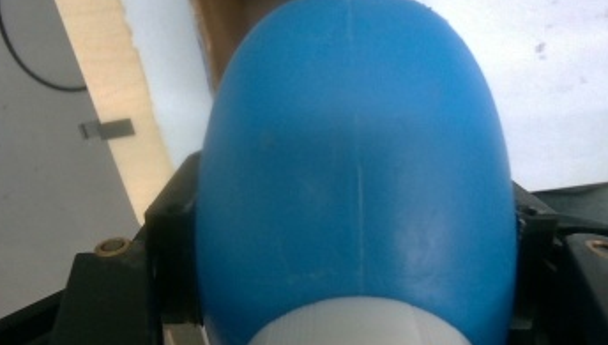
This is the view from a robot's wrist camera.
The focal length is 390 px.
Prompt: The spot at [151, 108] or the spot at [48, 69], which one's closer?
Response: The spot at [151, 108]

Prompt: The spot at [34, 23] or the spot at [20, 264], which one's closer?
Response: The spot at [34, 23]

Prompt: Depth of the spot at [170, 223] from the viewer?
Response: 3.0 inches

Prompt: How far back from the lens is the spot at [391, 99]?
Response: 2.7 inches

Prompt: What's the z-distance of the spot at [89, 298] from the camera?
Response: 2.4 inches

